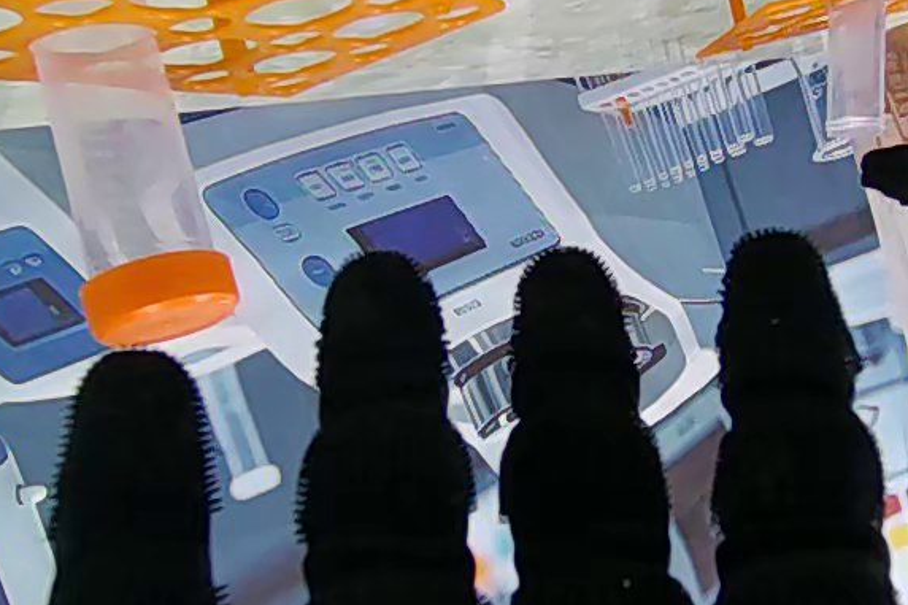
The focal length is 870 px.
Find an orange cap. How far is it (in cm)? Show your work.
Position in the image: (156, 297)
Edges: (147, 257), (171, 336)
Size in pixels = √((171 - 147)² + (336 - 257)²) = 83 px
Physical size ≈ 2.0 cm
Depth = focal length · physical size / size in pixels = 870 · 2.0 / 83 = 21.0 cm
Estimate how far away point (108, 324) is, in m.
0.203
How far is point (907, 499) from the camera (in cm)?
141.0
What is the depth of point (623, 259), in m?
1.043
